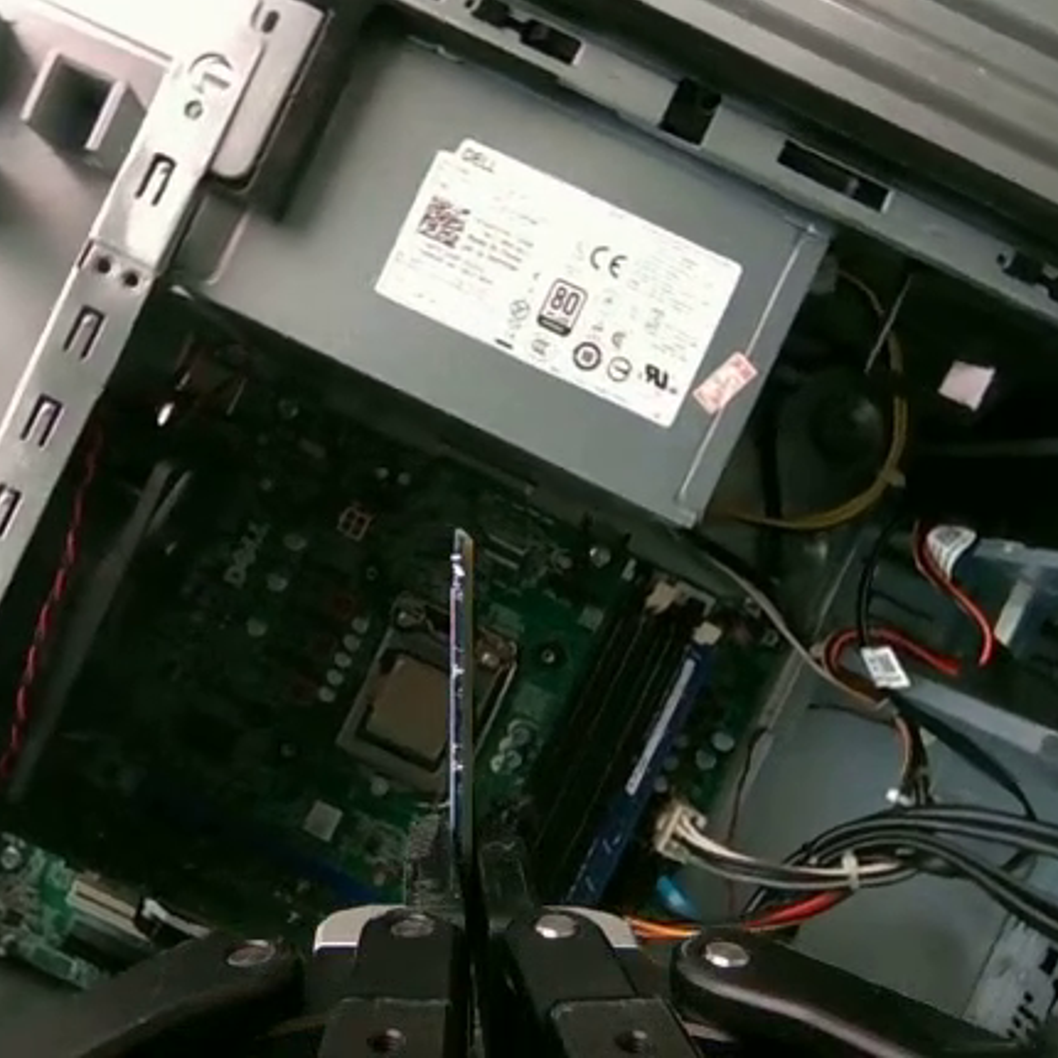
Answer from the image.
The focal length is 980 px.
- Would the power supply go between two walls 5.5cm apart? (yes/no)
= No
- Before I go further, how long is the power supply (centimeters)? Number only.
= 11.8
- Nearer to camera: the processor, or the power supply?
= power supply
